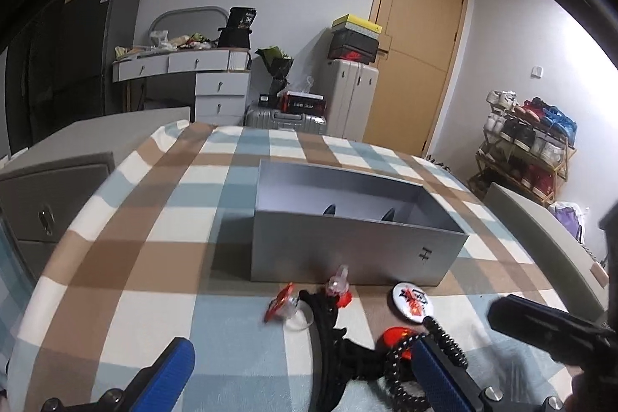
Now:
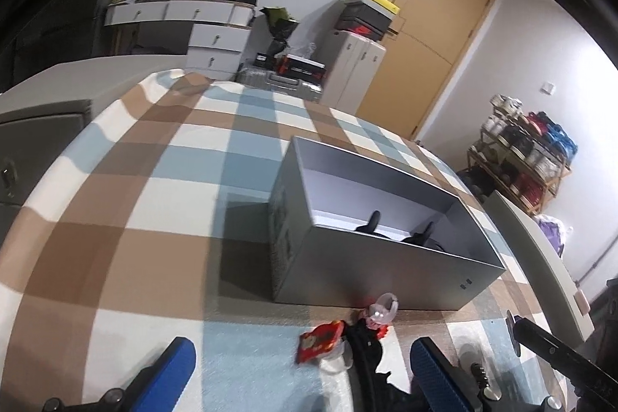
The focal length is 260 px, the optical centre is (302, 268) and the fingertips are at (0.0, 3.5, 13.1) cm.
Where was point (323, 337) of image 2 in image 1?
[280, 297]
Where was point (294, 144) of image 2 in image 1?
[261, 166]
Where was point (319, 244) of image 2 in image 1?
[268, 225]
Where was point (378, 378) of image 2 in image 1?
[334, 333]
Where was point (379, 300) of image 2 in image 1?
[337, 273]
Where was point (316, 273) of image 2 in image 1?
[278, 253]
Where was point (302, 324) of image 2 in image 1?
[272, 295]
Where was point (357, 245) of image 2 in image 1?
[305, 224]
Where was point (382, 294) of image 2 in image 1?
[339, 266]
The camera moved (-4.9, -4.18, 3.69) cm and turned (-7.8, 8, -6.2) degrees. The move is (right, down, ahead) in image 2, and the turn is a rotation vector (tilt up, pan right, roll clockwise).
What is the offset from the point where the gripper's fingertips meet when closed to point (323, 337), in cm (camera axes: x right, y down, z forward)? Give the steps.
Same point in image 1: (280, 297)
Lens distortion: small
Without the rotation = (280, 297) rotated by (7.8, -8, 6.2) degrees = (242, 257)
Disparity in x = 242 - 323 = -81 px
Pixels from centre = 242 - 302 = -60 px
Depth = (focal length * move right - pixels from centre * move ahead) / disparity = (260 * (-4.9) - (-60) * 3.69) / (-81) = (-1274 - (-221.4)) / (-81) = -1052.6 / (-81) = 13.0 cm
Right of the camera = (x - centre x) * depth / focal length = (323 - 302) * 13.0 / 260 = 1.1 cm
Down from the camera = (y - centre y) * depth / focal length = (337 - 268) * 13.0 / 260 = 3.5 cm
Offset = (right, down, depth) - fingertips = (1.1, 3.5, 13.0) - (0.0, 3.5, 13.1) = (1.1, 0.0, -0.1) cm
Between the fingers? yes
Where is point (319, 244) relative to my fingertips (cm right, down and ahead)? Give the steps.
Same point in image 1: (268, 225)
Lens distortion: small
Without the rotation = (268, 225) rotated by (7.8, -8, 6.2) degrees = (236, 180)
Disparity in x = 236 - 319 = -83 px
Pixels from centre = 236 - 302 = -66 px
Depth = (focal length * move right - pixels from centre * move ahead) / disparity = (260 * (-4.9) - (-66) * 3.69) / (-83) = (-1274 - (-243.54)) / (-83) = -1030.46 / (-83) = 12.4 cm
Right of the camera = (x - centre x) * depth / focal length = (319 - 302) * 12.4 / 260 = 0.8 cm
Down from the camera = (y - centre y) * depth / focal length = (244 - 268) * 12.4 / 260 = -1.1 cm
Offset = (right, down, depth) - fingertips = (0.8, -1.1, 12.4) - (0.0, 3.5, 13.1) = (0.8, -4.6, -0.7) cm
Between the fingers? no
